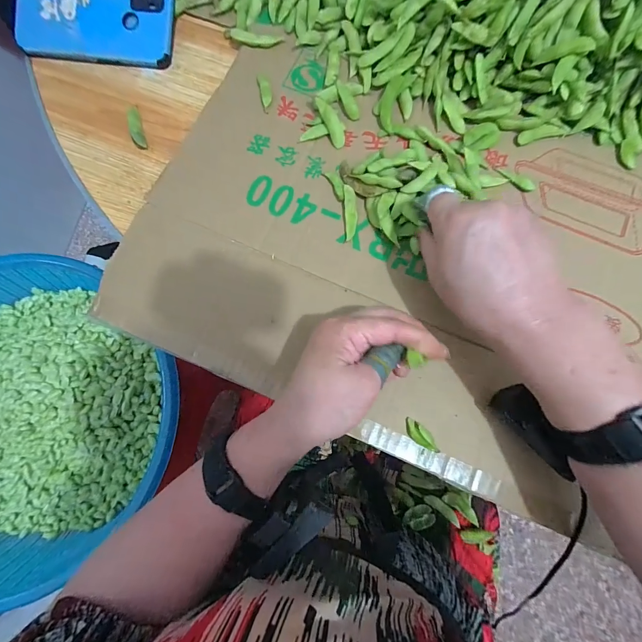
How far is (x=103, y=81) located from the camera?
0.333 metres

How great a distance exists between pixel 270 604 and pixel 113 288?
0.270m

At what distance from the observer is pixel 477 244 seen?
8.66 inches

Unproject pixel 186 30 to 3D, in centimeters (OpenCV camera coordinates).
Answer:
(-15.1, -32.5, 35.9)

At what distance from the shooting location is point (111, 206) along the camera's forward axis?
30.6 centimetres

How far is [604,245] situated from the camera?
327mm

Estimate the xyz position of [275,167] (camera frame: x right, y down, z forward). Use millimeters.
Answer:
(-46, -152, 323)

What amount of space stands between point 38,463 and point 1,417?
7.7cm

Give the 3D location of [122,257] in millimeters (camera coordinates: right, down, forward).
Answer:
(-179, -57, 285)

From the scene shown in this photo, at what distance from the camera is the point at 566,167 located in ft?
1.122

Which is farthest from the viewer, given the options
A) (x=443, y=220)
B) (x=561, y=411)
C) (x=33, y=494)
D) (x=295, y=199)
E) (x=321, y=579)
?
(x=33, y=494)

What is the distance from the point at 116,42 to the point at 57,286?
0.338 metres

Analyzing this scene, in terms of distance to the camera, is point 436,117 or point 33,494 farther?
point 33,494

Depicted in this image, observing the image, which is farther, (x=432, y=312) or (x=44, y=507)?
(x=44, y=507)

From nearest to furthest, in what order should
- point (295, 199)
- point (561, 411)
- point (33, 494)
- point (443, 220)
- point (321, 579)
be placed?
1. point (561, 411)
2. point (443, 220)
3. point (321, 579)
4. point (295, 199)
5. point (33, 494)

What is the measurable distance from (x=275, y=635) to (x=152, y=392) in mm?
324

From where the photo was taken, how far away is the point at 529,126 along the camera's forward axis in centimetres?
33.6

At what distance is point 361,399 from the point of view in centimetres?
21.4

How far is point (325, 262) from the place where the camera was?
30.9cm

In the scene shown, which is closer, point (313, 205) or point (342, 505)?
point (313, 205)

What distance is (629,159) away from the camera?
34.1 centimetres

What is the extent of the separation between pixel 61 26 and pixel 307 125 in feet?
0.909

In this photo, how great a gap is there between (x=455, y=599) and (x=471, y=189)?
417 mm
